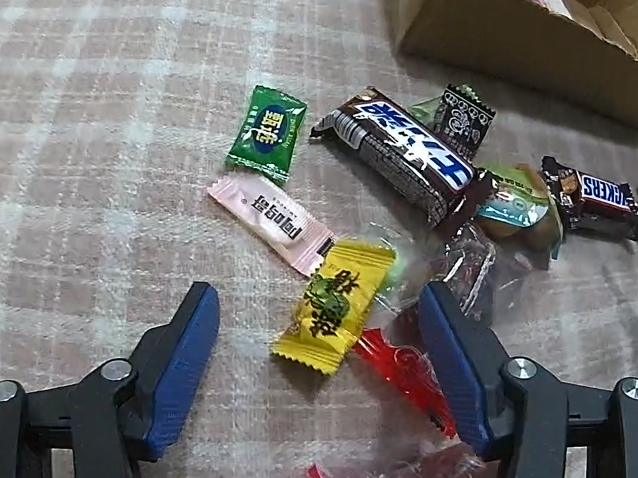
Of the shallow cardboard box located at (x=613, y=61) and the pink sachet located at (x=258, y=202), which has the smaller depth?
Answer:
pink sachet
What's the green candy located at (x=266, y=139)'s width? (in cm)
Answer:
2.3
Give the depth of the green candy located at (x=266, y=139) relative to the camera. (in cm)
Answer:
16.3
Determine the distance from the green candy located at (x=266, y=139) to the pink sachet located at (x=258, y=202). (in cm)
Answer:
2.9
